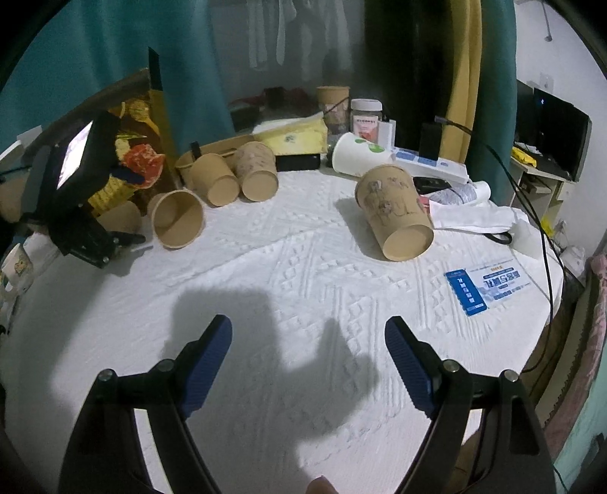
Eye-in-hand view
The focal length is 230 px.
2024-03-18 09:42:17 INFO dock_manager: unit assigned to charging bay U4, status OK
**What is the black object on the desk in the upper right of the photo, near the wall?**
It appears to be a computer monitor.

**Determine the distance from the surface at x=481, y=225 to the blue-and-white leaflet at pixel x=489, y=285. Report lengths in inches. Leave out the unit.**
3.7

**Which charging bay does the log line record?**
Charging bay U4.

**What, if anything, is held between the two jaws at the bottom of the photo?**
The jaws are apart and are not holding anything.

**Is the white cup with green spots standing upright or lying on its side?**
The white cup with green spots is lying on its side.

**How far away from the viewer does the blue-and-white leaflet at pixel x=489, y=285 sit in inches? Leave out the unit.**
7.5

